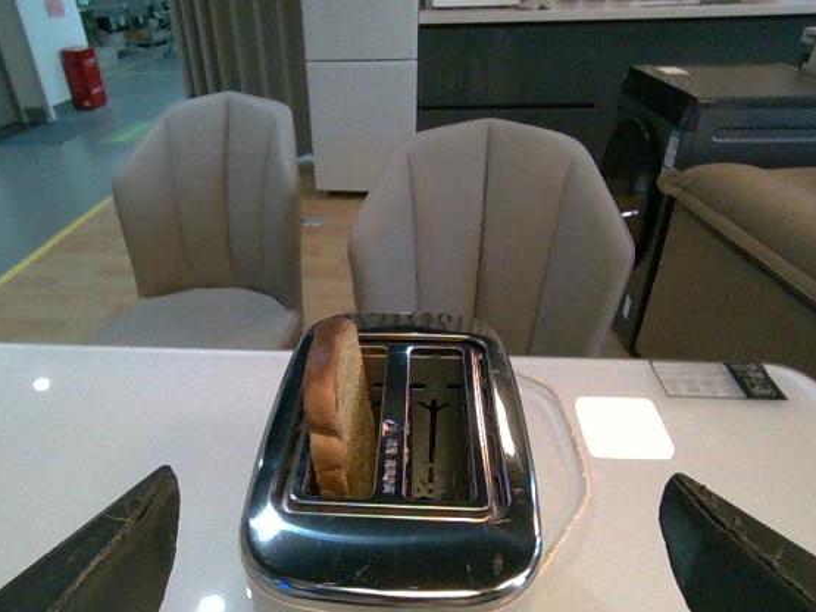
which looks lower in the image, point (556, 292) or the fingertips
The fingertips are lower in the image.
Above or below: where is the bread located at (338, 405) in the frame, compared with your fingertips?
In the frame, the bread located at (338, 405) is above the fingertips.
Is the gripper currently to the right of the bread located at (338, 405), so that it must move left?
Yes
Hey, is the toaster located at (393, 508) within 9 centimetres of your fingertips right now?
No
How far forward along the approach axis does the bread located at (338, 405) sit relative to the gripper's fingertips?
About 19.7 centimetres, forward only.
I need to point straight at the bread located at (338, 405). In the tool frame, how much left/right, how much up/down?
You'd move 2.6 centimetres to the left and 11.7 centimetres down.
